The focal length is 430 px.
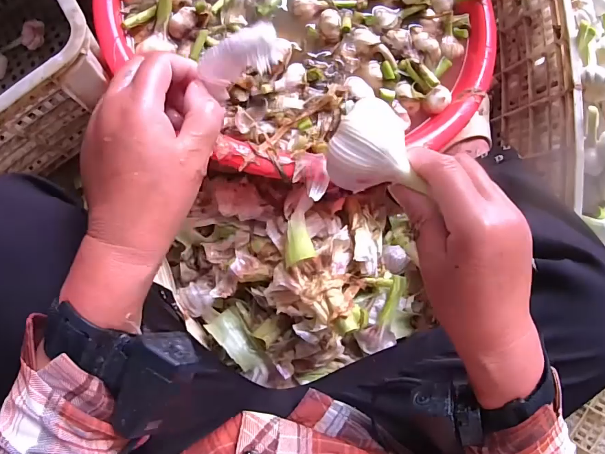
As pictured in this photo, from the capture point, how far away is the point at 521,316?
0.236 metres

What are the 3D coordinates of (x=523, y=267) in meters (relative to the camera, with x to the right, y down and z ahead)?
(0.137, 0.024, 0.236)

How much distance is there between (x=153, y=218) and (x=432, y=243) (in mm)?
166

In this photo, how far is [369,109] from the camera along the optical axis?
25.1 cm

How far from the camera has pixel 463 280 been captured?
229 millimetres

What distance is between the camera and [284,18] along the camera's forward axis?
0.547m

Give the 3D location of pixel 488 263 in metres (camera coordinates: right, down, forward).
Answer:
(0.104, 0.020, 0.222)

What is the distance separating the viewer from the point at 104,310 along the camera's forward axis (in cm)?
21.3

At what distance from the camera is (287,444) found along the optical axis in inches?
10.37

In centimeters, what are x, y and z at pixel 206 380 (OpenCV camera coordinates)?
(-8.5, 13.9, 35.9)

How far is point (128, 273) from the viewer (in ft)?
0.717

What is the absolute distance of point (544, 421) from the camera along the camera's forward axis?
0.743 ft

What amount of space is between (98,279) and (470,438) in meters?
0.257

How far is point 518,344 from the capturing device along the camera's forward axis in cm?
23.2
